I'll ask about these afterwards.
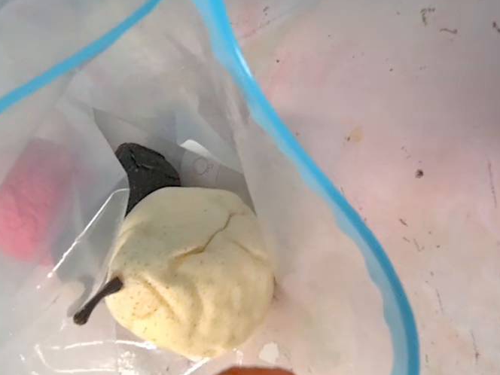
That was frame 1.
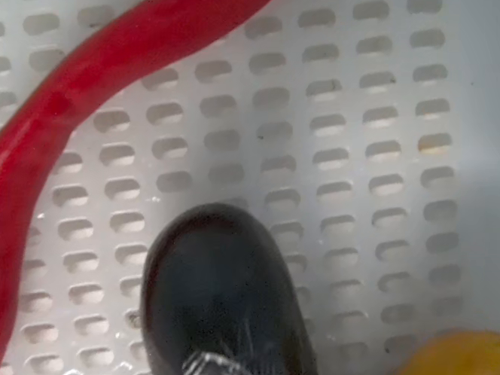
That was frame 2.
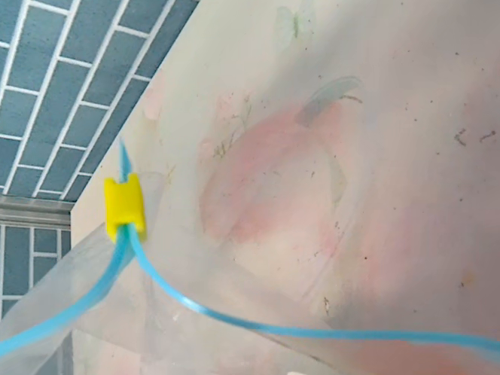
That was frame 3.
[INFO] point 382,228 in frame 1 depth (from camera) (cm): 22.3
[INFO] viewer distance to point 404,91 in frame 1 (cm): 22.2
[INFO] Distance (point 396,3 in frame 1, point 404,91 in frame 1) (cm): 3.7
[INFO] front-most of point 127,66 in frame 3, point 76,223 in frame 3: point 127,66 in frame 3
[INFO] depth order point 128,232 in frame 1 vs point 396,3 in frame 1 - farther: point 396,3 in frame 1
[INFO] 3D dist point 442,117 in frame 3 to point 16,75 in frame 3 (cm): 46.7
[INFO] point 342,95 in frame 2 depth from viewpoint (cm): 15.7
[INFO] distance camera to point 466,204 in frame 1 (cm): 20.6
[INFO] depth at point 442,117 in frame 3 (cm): 22.9
